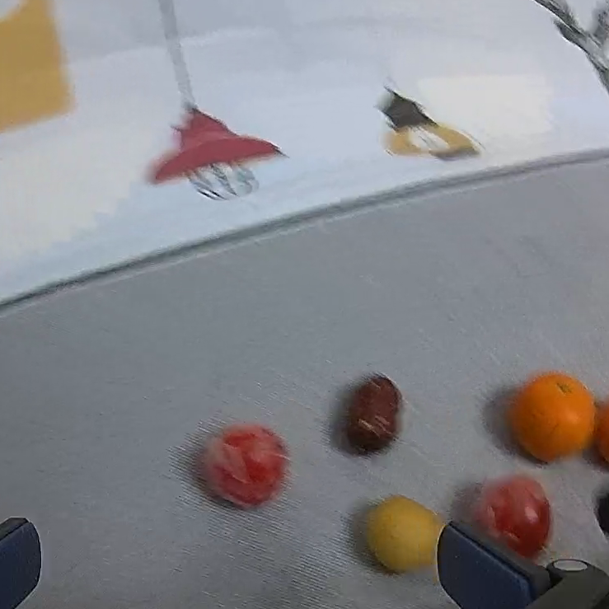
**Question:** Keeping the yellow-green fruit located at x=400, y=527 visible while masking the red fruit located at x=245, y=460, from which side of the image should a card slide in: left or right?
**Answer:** Left.

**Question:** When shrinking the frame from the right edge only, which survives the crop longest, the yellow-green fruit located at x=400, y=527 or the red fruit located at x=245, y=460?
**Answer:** The red fruit.

